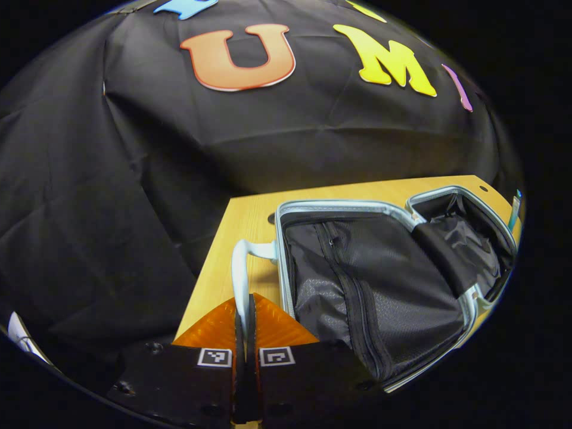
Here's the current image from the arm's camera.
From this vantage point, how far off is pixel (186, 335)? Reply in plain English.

The depth is 7.0 cm.

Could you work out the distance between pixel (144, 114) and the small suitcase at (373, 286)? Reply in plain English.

That's roughly 63.6 cm.

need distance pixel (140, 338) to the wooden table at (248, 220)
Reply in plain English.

Estimated: 68.9 cm.

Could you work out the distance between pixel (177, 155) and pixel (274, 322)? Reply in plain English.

Estimated: 50.6 cm.

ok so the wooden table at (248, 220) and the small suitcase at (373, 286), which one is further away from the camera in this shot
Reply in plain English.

Probably the wooden table.

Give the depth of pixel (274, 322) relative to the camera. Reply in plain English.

9.6 cm or so.

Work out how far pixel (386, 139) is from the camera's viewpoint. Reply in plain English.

44.8 cm, roughly.

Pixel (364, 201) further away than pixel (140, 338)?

no

